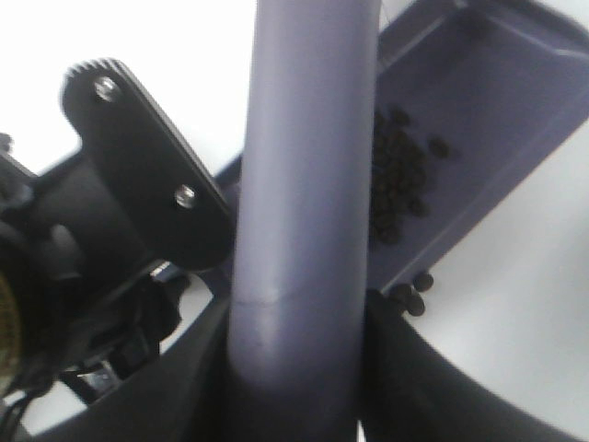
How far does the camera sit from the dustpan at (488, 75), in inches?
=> Approximately 8.6 inches
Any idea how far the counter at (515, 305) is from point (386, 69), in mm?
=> Approximately 130 millimetres
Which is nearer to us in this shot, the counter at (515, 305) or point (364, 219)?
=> Point (364, 219)
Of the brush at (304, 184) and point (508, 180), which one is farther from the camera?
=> Point (508, 180)
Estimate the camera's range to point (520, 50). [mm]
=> Approximately 215 millimetres
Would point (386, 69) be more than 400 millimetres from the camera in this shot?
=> Nope
